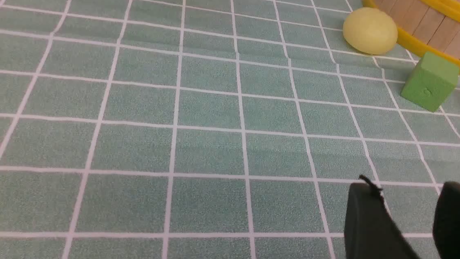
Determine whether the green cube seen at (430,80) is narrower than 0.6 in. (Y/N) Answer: N
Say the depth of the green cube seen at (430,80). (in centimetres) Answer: About 31.9 cm
